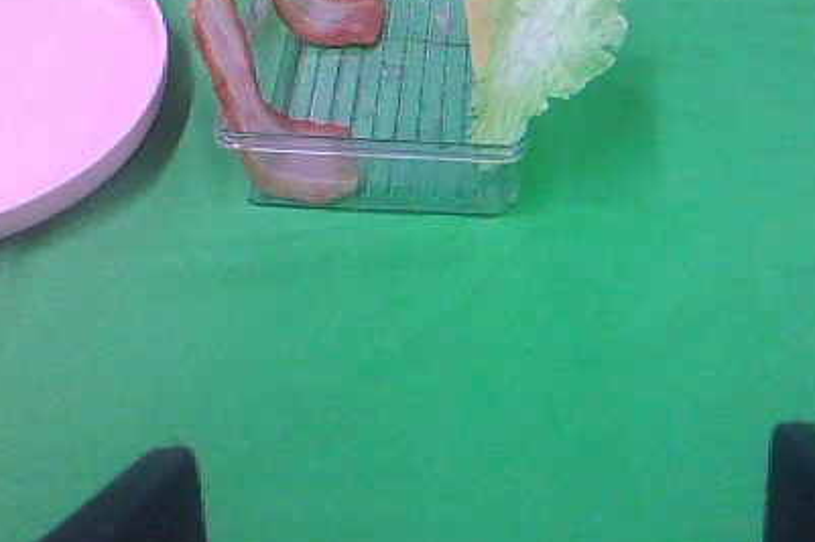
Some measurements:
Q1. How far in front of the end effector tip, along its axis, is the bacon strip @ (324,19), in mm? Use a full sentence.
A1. Only counting the approach direction, the bacon strip @ (324,19) is forward of the fingertip plane by 440 mm.

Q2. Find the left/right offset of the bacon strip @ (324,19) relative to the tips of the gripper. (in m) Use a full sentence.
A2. The left-right offset of the bacon strip @ (324,19) with respect to the end effector is 0.067 m left.

